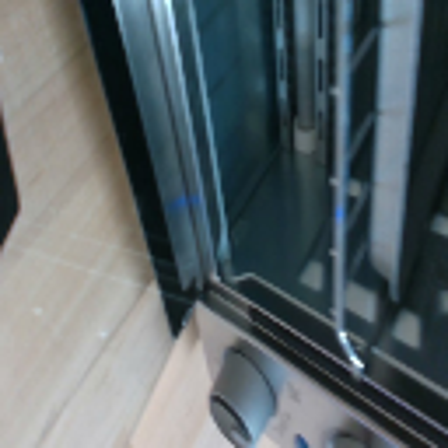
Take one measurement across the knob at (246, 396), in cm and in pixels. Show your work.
True size ≈ 3.3 cm
Edge pixels: (213, 383), (275, 407)
Size in the image = sqrt((275 - 213)^2 + (407 - 383)^2) = 66 px
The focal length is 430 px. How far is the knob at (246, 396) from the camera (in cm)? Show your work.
Depth = focal length * true size / size in the image = 430 * 3.3 / 66 = 21.5 cm
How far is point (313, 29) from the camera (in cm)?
23.0
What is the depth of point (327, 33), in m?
0.226
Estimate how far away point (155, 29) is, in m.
0.165
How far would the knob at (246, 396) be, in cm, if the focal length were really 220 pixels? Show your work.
Depth = focal length * true size / size in the image = 220 * 3.3 / 66 = 11.0 cm
